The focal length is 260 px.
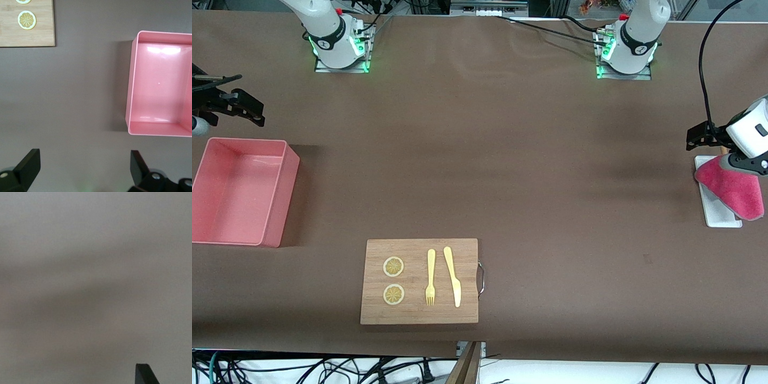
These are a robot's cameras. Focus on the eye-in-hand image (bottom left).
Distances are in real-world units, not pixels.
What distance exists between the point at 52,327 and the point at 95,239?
0.639 feet

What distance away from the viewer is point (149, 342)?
556 mm

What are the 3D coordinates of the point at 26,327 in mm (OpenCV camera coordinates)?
(-139, 79, 521)

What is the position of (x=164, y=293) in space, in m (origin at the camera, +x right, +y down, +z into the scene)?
(0.133, 0.010, 0.526)

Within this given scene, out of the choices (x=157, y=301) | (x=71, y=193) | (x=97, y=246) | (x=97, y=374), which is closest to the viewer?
(x=71, y=193)

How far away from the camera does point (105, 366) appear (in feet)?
1.853

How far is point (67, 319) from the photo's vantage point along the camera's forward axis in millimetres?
523

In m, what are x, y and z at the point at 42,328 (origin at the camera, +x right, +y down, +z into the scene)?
(-0.107, 0.080, 0.524)

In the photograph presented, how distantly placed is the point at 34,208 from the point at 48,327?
233 mm

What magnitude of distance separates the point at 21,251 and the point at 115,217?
182 mm

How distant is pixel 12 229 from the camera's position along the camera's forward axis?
18.08 inches

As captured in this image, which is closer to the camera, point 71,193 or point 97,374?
point 71,193

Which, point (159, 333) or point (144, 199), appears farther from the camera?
point (159, 333)

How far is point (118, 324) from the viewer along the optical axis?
1.762 ft

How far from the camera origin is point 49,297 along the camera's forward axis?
0.506 m

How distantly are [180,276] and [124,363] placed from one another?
8.44 inches

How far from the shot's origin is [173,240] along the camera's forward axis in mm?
494

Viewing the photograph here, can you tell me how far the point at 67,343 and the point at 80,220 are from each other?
0.813 ft

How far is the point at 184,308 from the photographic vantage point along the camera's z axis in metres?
0.540

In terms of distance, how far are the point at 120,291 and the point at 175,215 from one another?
0.173 meters

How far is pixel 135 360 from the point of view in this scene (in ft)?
1.857

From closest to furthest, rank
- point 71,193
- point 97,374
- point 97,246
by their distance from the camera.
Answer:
point 71,193 < point 97,246 < point 97,374

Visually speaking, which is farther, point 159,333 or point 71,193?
point 159,333
